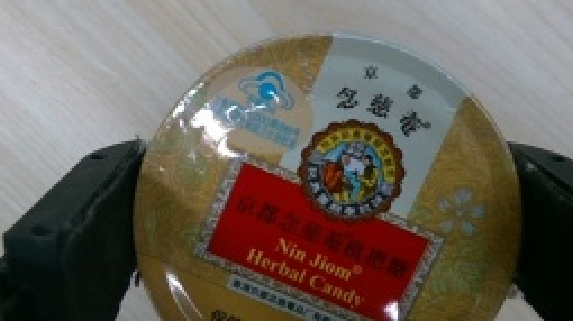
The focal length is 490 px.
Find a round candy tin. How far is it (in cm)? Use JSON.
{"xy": [326, 221], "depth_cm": 7.6}
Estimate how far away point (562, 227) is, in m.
0.073
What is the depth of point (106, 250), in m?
0.074
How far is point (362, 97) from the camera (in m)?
0.074
